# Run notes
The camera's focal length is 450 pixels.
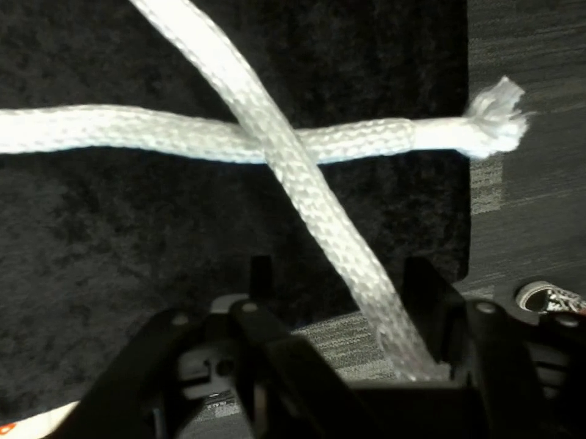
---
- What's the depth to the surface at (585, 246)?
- Roughly 154 centimetres.
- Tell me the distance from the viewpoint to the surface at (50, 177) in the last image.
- Roughly 16 centimetres.
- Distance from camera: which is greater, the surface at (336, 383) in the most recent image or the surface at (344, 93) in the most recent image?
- The surface at (344, 93) in the most recent image.
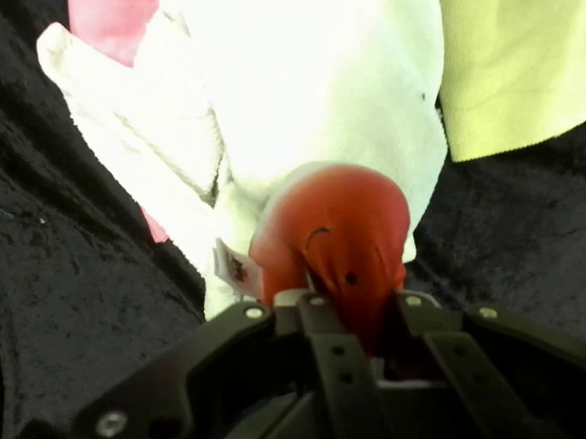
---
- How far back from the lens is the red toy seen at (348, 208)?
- Roughly 14 centimetres.
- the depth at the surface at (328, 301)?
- Roughly 13 centimetres.
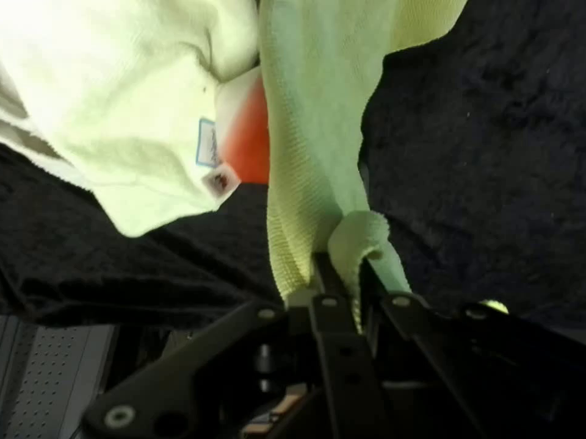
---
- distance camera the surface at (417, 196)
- Roughly 44 centimetres.
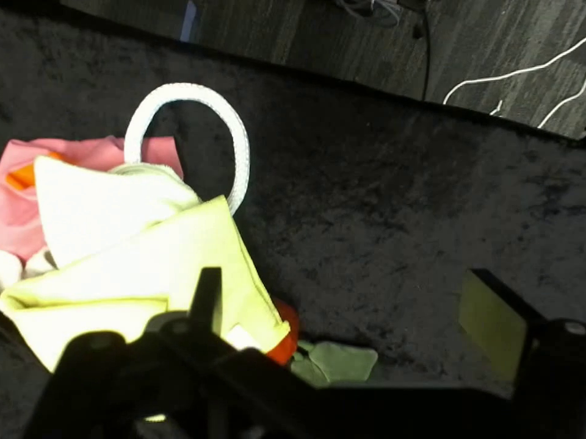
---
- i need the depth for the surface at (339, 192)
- Roughly 45 centimetres.
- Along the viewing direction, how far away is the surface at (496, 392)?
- Roughly 58 centimetres.
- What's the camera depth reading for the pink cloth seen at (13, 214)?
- Roughly 37 centimetres.
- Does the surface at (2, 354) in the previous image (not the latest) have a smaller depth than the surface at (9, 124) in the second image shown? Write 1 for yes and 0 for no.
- 0
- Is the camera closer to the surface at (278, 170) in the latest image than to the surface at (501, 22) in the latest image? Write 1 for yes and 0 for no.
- 1
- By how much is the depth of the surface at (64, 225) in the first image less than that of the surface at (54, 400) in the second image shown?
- 19 centimetres.
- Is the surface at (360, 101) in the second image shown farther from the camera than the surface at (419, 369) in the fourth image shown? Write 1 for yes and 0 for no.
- 0
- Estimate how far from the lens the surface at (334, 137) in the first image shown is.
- Roughly 17 centimetres.
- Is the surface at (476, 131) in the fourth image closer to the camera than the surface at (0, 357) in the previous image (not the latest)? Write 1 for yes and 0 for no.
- 1
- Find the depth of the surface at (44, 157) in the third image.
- Roughly 31 centimetres.
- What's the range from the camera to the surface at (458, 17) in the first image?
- Roughly 17 centimetres.
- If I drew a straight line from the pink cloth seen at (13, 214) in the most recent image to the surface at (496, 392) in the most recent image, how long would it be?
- Roughly 58 centimetres.
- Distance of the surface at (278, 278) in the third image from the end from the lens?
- Roughly 15 centimetres.
